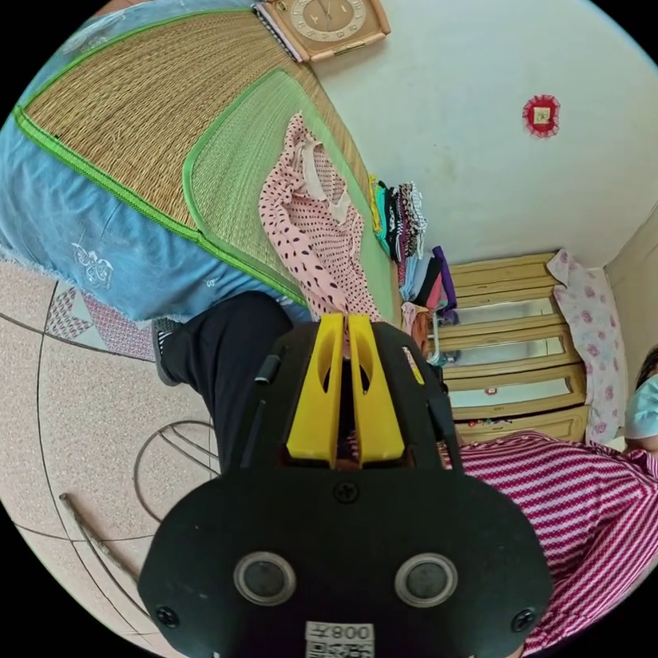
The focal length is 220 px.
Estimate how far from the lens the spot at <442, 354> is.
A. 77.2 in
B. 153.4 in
A. 77.2 in
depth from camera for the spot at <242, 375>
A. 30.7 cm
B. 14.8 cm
A. 30.7 cm
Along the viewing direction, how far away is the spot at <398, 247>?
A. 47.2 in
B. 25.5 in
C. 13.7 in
A. 47.2 in
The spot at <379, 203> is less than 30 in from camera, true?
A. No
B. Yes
A. No
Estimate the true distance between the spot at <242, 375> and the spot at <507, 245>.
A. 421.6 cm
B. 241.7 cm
B. 241.7 cm
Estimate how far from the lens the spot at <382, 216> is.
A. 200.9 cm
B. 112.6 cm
B. 112.6 cm
